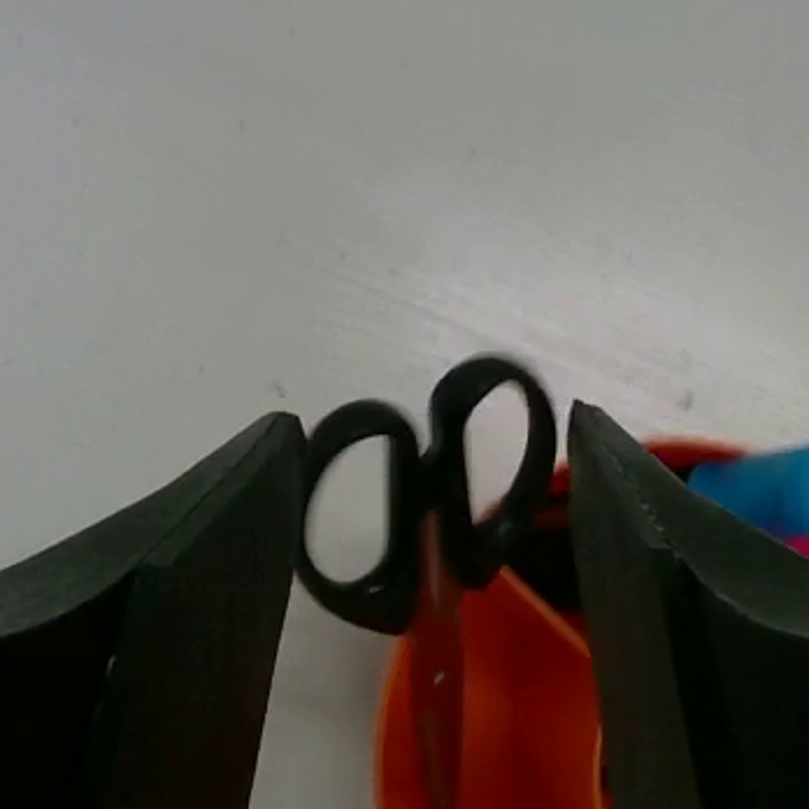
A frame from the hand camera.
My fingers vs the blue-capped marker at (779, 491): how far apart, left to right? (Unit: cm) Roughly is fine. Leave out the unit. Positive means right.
+8
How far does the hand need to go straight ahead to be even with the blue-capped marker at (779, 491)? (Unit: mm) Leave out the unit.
25
